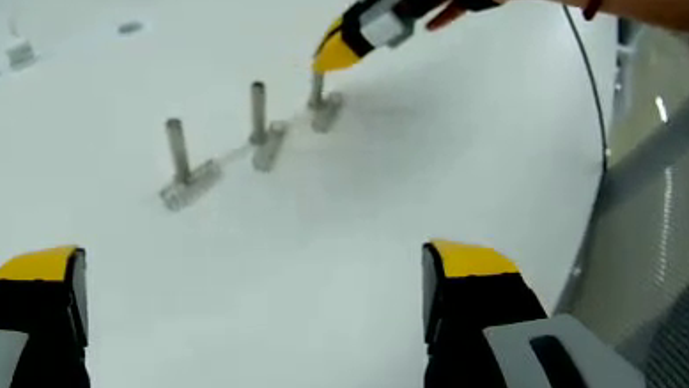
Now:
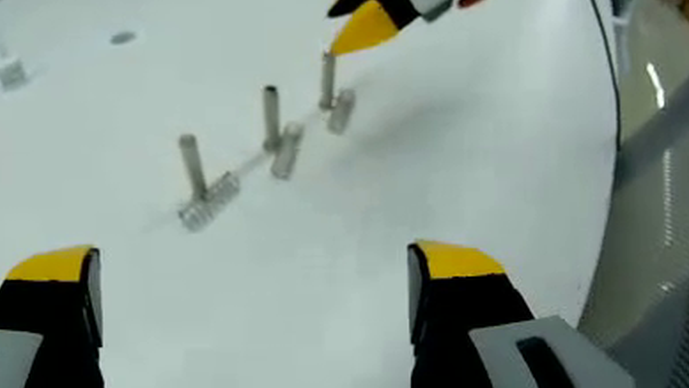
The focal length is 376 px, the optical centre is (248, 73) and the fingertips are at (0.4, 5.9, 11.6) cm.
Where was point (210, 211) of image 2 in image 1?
[192, 194]
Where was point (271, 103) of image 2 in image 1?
[259, 99]
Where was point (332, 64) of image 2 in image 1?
[320, 68]
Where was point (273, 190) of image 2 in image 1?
[255, 180]
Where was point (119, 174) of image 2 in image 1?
[111, 156]
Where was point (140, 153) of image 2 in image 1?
[133, 140]
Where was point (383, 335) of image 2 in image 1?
[374, 331]
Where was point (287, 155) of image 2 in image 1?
[270, 148]
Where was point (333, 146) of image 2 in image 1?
[318, 144]
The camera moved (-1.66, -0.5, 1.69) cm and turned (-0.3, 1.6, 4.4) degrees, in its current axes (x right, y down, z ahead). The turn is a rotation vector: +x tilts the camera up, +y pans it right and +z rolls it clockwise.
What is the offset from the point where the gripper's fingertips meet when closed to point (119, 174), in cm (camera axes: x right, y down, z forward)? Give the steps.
Same point in image 1: (111, 156)
Lens distortion: too large to triangulate
Estimated depth ~ 29.6 cm
Right of the camera ~ -10.8 cm
Down from the camera ~ 8.5 cm
Offset = (right, down, depth) - fingertips = (-10.8, 8.5, 29.6) - (0.4, 5.9, 11.6) = (-11.2, 2.6, 18.0) cm
Is that point where the fingertips would close? no
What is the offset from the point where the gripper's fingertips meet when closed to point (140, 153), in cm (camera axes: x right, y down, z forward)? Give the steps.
Same point in image 1: (133, 140)
Lens distortion: too large to triangulate
Estimated depth ~ 31.7 cm
Right of the camera ~ -9.5 cm
Down from the camera ~ 7.0 cm
Offset = (right, down, depth) - fingertips = (-9.5, 7.0, 31.7) - (0.4, 5.9, 11.6) = (-9.9, 1.1, 20.1) cm
Is that point where the fingertips would close? no
